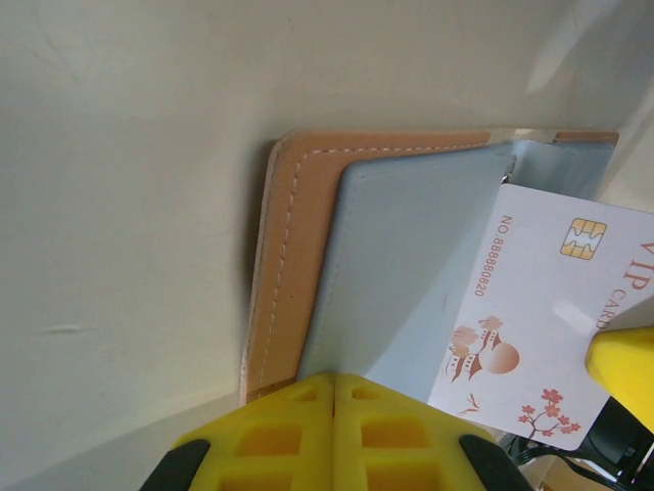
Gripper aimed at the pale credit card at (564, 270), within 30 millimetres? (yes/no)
No.
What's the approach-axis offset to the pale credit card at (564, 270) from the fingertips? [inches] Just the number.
1.4
